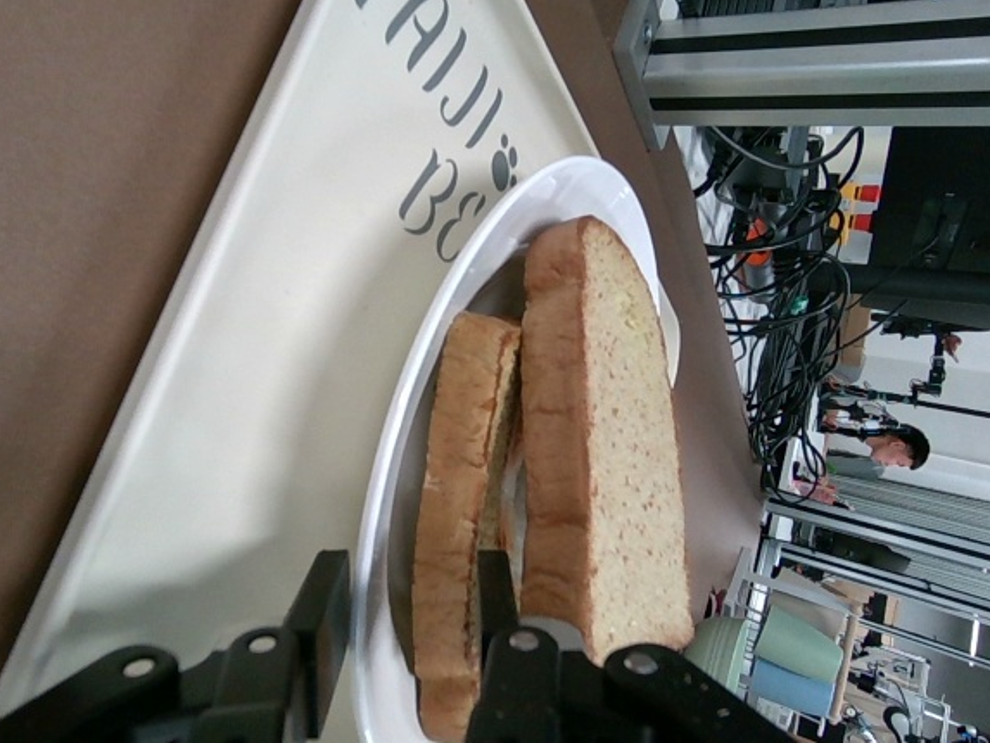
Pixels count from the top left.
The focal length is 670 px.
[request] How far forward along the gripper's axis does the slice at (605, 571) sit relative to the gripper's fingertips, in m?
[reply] 0.015 m.
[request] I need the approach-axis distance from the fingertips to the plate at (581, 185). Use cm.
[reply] Approximately 7.0 cm.
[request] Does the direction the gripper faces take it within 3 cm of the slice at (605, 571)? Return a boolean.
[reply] false
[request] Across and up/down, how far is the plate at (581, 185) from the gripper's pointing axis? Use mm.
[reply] Shift 53 mm to the right and 107 mm up.
